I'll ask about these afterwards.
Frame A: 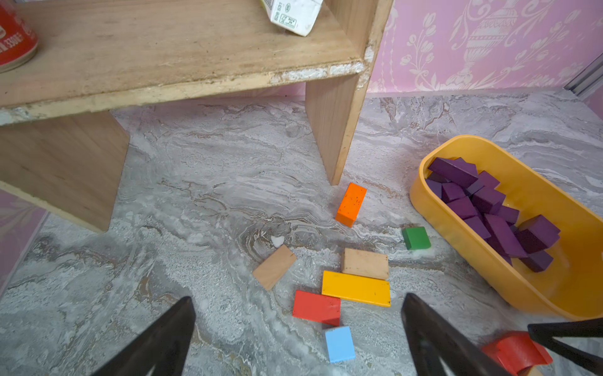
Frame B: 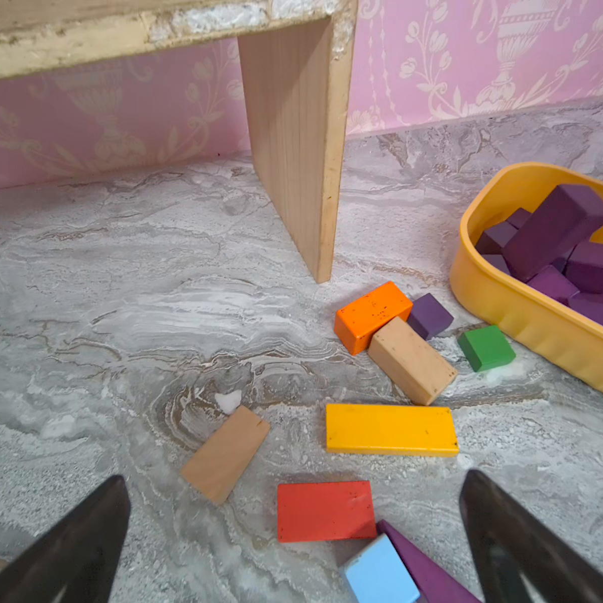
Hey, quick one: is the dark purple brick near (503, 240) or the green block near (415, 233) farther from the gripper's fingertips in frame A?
the dark purple brick

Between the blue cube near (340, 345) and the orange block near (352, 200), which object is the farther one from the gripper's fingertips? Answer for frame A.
the orange block

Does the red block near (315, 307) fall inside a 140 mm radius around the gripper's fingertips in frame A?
no

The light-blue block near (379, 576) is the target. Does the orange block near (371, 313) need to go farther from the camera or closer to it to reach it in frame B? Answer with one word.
closer

